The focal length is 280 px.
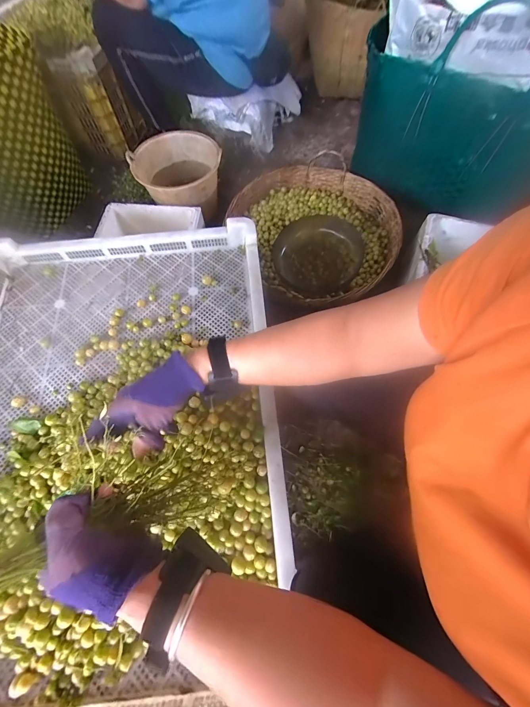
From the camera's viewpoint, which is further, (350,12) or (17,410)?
(350,12)

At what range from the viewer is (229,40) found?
1.068 m

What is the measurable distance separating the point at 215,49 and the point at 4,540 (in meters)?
1.610

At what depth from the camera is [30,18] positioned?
3.787ft

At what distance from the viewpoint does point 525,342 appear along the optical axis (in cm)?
18.4

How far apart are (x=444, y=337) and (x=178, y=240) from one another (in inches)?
22.77

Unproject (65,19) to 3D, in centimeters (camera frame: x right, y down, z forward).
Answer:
(-83.2, -139.4, 117.0)

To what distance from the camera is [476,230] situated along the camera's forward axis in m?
0.820

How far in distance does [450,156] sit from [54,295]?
1109 mm

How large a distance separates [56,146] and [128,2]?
547 mm

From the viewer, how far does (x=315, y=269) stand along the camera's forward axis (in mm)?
802

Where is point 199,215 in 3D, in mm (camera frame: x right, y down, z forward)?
(-218, -461, 937)

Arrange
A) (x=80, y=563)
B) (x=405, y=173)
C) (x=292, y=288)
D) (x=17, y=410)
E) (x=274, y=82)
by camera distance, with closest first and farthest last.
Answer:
(x=80, y=563) < (x=17, y=410) < (x=292, y=288) < (x=405, y=173) < (x=274, y=82)

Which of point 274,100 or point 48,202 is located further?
point 274,100

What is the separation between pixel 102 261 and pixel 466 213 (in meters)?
1.188

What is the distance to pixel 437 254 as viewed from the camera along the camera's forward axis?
74.1 cm

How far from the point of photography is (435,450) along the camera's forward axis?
25.6 centimetres

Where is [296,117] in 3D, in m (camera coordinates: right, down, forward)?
(0.161, -1.192, 1.416)

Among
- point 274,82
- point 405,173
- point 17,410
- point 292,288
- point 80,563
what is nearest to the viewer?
point 80,563

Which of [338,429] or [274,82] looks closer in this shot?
[338,429]

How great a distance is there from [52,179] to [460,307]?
138.8cm

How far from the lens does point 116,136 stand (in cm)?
125.3

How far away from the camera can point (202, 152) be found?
3.695 ft
